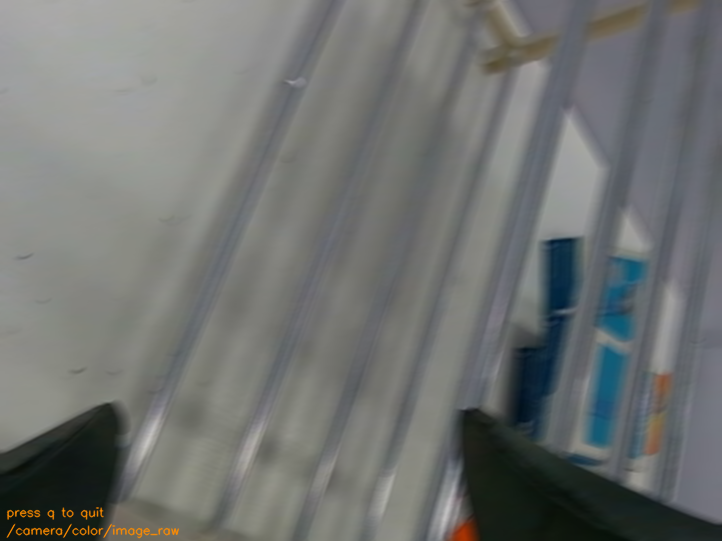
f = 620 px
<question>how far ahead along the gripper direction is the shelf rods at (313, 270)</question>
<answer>Approx. 203 mm</answer>
